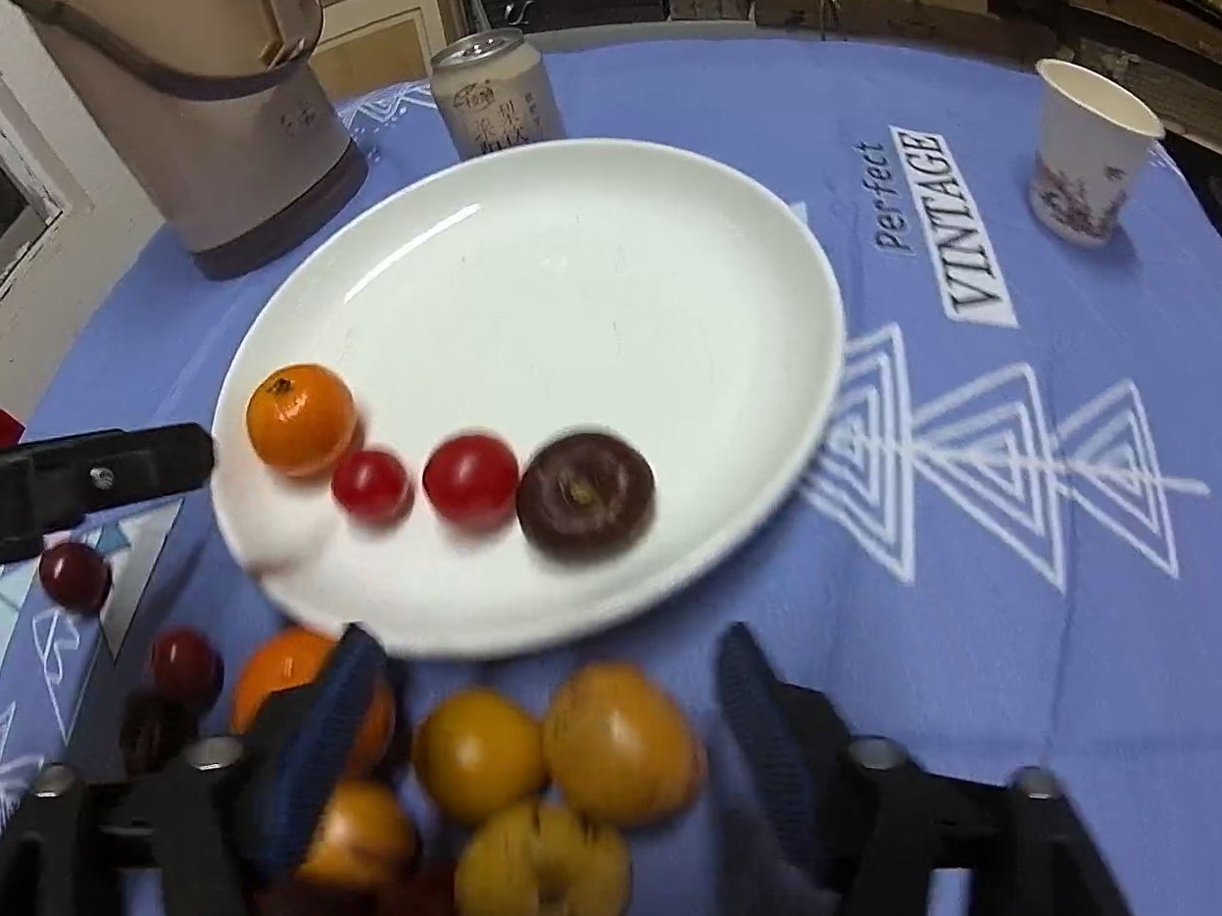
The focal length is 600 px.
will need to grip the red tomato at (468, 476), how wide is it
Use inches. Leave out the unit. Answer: 1.2
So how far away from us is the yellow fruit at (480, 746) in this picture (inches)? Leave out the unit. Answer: 5.7
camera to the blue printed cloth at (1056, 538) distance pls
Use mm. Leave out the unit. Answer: 151
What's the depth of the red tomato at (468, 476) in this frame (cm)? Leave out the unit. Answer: 18.8
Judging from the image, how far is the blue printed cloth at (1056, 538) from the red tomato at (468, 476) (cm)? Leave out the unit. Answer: 20.5
